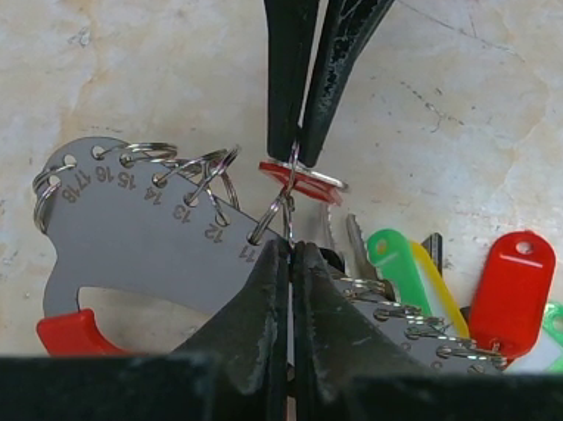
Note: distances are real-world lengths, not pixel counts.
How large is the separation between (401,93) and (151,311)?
134 millimetres

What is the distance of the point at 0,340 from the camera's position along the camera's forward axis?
231mm

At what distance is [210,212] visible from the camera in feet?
0.51

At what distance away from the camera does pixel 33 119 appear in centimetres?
26.8

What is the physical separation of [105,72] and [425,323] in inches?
7.58

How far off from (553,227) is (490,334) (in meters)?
0.05

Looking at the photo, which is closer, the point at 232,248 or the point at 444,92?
the point at 232,248

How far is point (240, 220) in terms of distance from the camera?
0.505 ft

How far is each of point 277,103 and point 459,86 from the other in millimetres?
130

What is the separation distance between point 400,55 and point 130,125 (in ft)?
0.40

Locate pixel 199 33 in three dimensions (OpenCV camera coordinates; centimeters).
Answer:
(-3.9, -8.4, 26.9)

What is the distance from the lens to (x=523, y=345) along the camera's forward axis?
18.7 cm

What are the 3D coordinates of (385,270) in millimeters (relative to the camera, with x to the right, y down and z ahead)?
(36, 21, 202)

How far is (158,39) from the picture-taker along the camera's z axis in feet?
0.89

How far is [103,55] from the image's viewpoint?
27.5cm

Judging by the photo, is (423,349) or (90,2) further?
(90,2)

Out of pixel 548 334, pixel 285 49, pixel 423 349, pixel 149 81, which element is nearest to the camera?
pixel 285 49

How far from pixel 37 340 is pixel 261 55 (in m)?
0.15

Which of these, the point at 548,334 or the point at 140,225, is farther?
the point at 548,334

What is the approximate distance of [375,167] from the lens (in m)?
0.23

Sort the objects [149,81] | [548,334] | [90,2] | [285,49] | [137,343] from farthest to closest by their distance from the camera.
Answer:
[90,2] → [149,81] → [137,343] → [548,334] → [285,49]

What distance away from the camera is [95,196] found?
0.520 ft

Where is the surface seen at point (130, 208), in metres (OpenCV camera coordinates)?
(-0.041, -0.001, 0.158)
